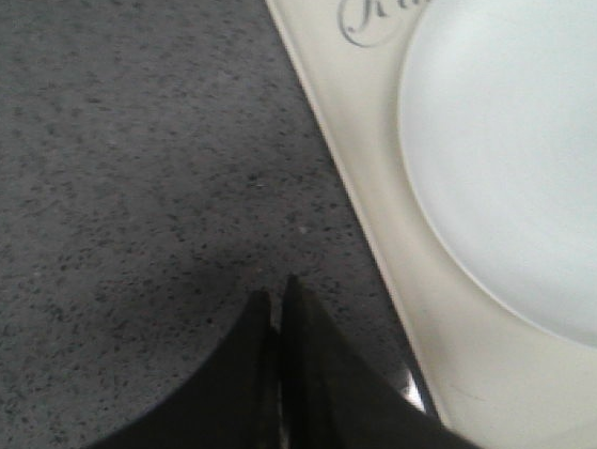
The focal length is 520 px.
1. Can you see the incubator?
no
